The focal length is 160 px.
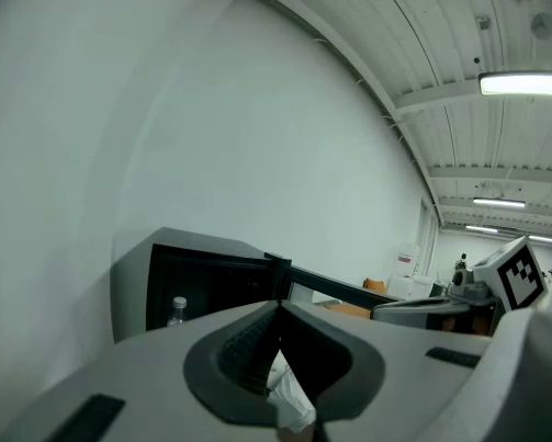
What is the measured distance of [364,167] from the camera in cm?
138.5

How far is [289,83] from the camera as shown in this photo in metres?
0.863

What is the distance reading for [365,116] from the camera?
136.5cm

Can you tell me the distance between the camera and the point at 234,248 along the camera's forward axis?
556 mm

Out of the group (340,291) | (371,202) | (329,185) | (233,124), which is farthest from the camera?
(371,202)

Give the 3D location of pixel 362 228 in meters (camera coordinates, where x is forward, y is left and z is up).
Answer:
(1.448, -0.811, -0.071)

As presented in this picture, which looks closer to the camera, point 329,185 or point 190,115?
point 190,115

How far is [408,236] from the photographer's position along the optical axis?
245.4cm

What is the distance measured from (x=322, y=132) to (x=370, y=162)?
71.4cm

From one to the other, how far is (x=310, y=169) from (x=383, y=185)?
1167 millimetres

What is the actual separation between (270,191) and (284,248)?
1.131ft

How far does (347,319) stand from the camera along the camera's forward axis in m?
0.076

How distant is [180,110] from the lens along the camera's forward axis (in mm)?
578

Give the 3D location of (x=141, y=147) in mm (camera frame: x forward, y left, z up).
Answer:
(514, 530, 291)

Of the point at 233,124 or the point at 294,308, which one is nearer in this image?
the point at 294,308

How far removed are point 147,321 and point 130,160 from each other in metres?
0.571

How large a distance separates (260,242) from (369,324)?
822 millimetres

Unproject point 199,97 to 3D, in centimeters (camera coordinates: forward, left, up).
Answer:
(61.1, 34.9, 56.6)

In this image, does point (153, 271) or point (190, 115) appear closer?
point (153, 271)

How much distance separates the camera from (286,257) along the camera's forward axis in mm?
984

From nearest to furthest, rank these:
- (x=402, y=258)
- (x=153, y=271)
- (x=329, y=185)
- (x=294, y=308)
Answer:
(x=294, y=308) < (x=153, y=271) < (x=329, y=185) < (x=402, y=258)

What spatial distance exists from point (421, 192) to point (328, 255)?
3268 millimetres

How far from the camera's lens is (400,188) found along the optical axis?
6.458ft
